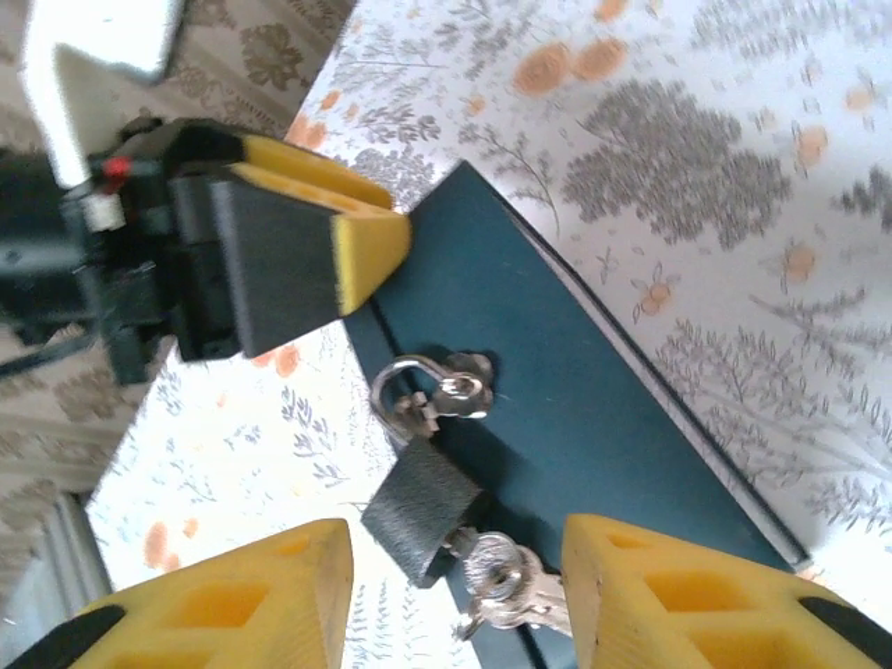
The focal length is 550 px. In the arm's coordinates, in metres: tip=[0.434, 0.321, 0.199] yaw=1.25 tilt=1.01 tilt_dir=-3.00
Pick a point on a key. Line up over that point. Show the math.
Key: pixel (491, 565)
Spot straight below the gripper: (702, 555)
Error right in the picture ≈ -0.021 m
Error up in the picture ≈ -0.003 m
Picture right, in the arm's axes = (cos(yaw), sin(yaw)) = (cos(1.25), sin(1.25)) = (0.315, 0.949)
Picture up, in the arm's axes = (-sin(yaw), cos(yaw)) = (-0.949, 0.315)
Move = error right × picture right + error up × picture up = -0.021 × (0.315, 0.949) + (-0.003) × (-0.949, 0.315) = (-0.004, -0.021) m
Goal = tip + move = (0.434, 0.321) + (-0.004, -0.021) = (0.430, 0.300) m
Distance to move = √((-0.004)² + (-0.021)²) = 0.021 m
Already lined up (within 0.02 m)? 0.021 ≥ 0.02, so no
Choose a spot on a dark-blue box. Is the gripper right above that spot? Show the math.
Dark-blue box: pixel (587, 404)
Spot straight below the gripper: (702, 555)
Error right in the picture ≈ 0.005 m (measured parallel to the ground, though from here the point appears left of the landing spot)
Error up in the picture ≈ 0.036 m
Picture right, in the arm's axes = (cos(yaw), sin(yaw)) = (cos(1.25), sin(1.25)) = (0.315, 0.949)
Picture up, in the arm's axes = (-sin(yaw), cos(yaw)) = (-0.949, 0.315)
Move = error right × picture right + error up × picture up = 0.005 × (0.315, 0.949) + 0.036 × (-0.949, 0.315) = (-0.033, 0.016) m
Goal = tip + move = (0.434, 0.321) + (-0.033, 0.016) = (0.401, 0.337) m
Distance to move = √((-0.033)² + 0.016²) = 0.037 m
Lined up (within 0.02 m)? 0.037 ≥ 0.02, so no
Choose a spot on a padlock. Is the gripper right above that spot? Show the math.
Padlock: pixel (423, 513)
Spot straight below the gripper: (702, 555)
Error right in the picture ≈ -0.038 m
Error up in the picture ≈ 0.010 m
Picture right, in the arm's axes = (cos(yaw), sin(yaw)) = (cos(1.25), sin(1.25)) = (0.315, 0.949)
Picture up, in the arm's axes = (-sin(yaw), cos(yaw)) = (-0.949, 0.315)
Move = error right × picture right + error up × picture up = -0.038 × (0.315, 0.949) + 0.010 × (-0.949, 0.315) = (-0.021, -0.033) m
Goal = tip + move = (0.434, 0.321) + (-0.021, -0.033) = (0.413, 0.288) m
Distance to move = √((-0.021)² + (-0.033)²) = 0.039 m
Lined up (within 0.02 m)? 0.039 ≥ 0.02, so no
